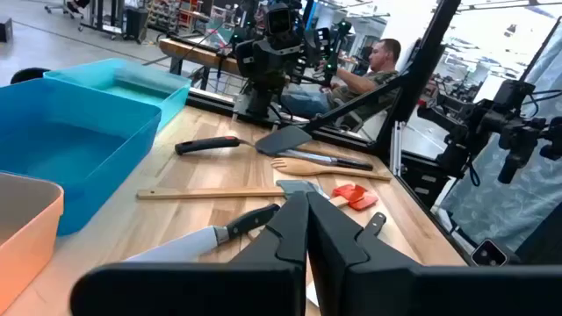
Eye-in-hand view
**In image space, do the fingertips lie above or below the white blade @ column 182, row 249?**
above

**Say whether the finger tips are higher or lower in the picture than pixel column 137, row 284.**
higher

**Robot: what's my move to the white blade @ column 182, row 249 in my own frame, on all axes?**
11.4 cm left; 13.0 cm down; 14.6 cm forward

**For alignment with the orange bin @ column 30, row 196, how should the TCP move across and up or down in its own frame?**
21.5 cm left; 4.9 cm down

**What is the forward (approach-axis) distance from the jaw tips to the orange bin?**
around 10.7 cm

